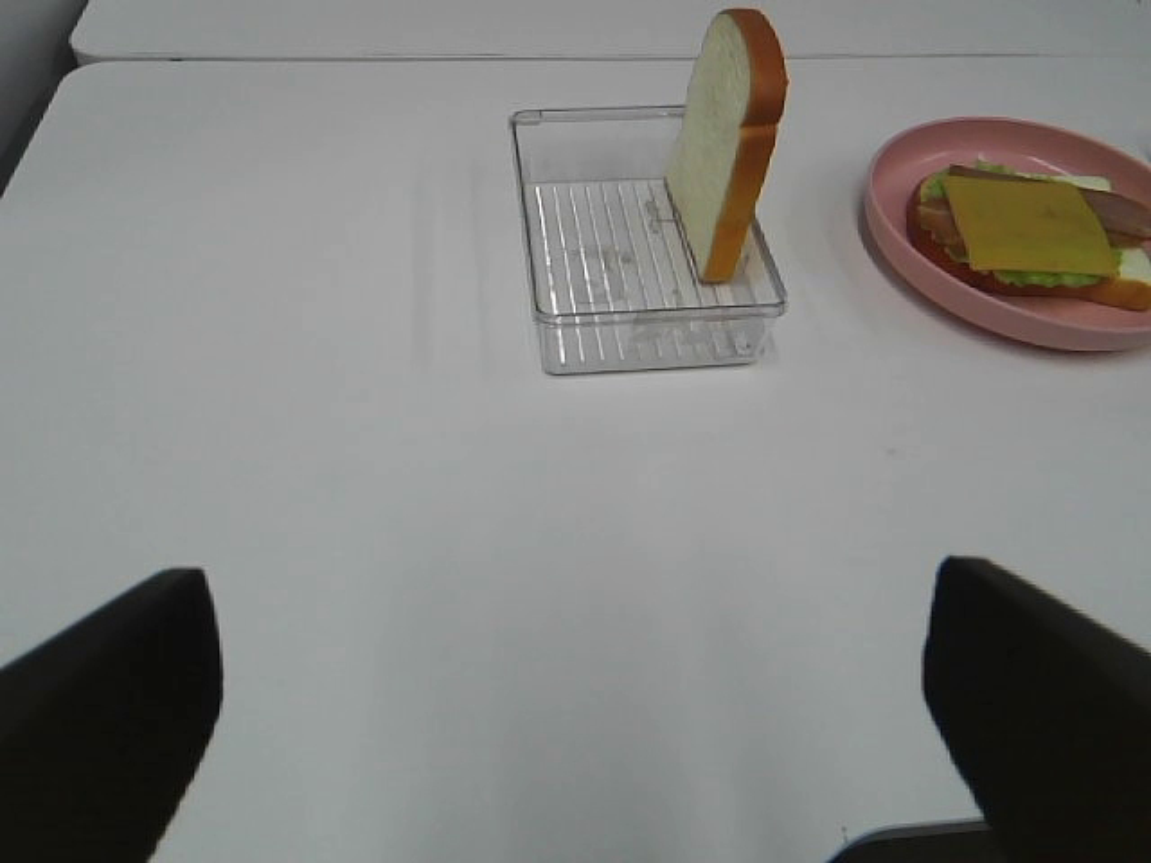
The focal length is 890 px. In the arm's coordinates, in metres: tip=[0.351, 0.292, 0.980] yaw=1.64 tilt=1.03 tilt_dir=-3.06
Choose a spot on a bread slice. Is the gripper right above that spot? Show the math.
Bread slice: at (716, 169)
Where the gripper would land: below the image
Gap right in the image ≈ 0.083 m
Gap up in the image ≈ 0.356 m
Image right, in the arm's axes = (cos(yaw), sin(yaw)) = (cos(1.64), sin(1.64)) = (-0.069, 0.998)
Image up, in the arm's axes = (-sin(yaw), cos(yaw)) = (-0.998, -0.069)
Move = gap right · image right + gap up · image up = 0.083 · (-0.069, 0.998) + 0.356 · (-0.998, -0.069) = (-0.361, 0.058) m
New position = tip + move = (0.351, 0.292) + (-0.361, 0.058) = (-0.010, 0.350) m
Distance to move = √((-0.361)² + 0.058²) = 0.366 m
Lined up (within 0.02 m)? 0.366 ≥ 0.02, so no
